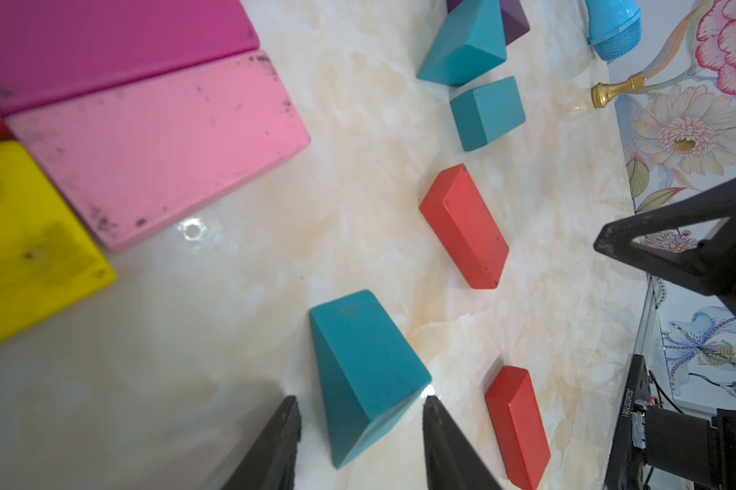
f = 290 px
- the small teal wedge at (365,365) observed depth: 9.5 cm.
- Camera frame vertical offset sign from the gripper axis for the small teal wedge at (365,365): Up.
